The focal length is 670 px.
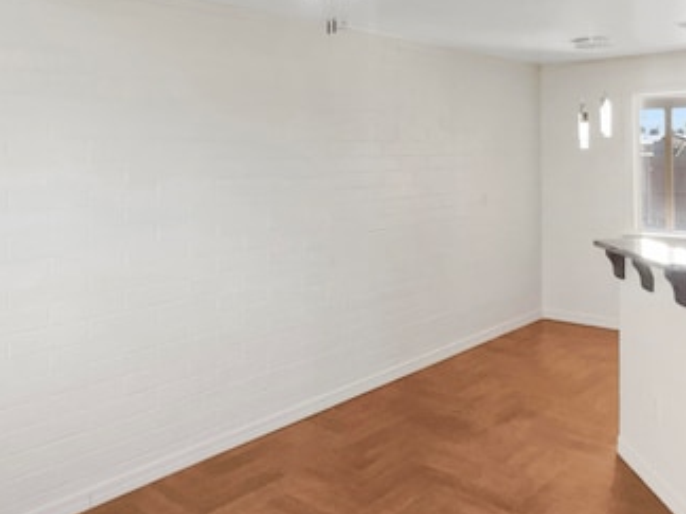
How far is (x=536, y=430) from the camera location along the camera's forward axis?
393 centimetres

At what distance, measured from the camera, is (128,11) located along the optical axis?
3.34m

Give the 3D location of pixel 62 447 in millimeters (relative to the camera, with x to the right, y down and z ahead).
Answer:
(-1326, 912, 3183)

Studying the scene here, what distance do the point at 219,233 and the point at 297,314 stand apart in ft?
2.59

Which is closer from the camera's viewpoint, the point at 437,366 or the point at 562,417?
the point at 562,417

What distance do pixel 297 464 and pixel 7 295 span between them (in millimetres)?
1683

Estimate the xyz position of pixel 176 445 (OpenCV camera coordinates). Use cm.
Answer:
(-90, 103, 362)

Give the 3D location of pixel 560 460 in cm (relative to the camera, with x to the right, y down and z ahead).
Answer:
(118, 111, 352)

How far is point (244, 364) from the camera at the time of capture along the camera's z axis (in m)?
3.94

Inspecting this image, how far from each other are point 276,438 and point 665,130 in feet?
14.8

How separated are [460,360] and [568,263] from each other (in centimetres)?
189

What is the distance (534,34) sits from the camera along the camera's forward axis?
4.81 m

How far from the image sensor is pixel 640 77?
5926 millimetres

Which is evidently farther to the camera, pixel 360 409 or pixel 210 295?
pixel 360 409

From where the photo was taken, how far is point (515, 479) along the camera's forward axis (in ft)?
10.9

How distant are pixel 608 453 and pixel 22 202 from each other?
321cm

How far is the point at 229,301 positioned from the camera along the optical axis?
3.84 meters

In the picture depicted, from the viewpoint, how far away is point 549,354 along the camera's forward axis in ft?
18.0

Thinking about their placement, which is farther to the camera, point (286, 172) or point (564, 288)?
point (564, 288)

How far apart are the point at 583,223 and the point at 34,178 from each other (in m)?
5.01

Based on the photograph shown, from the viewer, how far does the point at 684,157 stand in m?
5.99

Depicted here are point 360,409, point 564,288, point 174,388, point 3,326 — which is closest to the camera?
point 3,326

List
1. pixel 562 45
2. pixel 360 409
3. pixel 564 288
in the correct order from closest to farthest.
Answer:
1. pixel 360 409
2. pixel 562 45
3. pixel 564 288
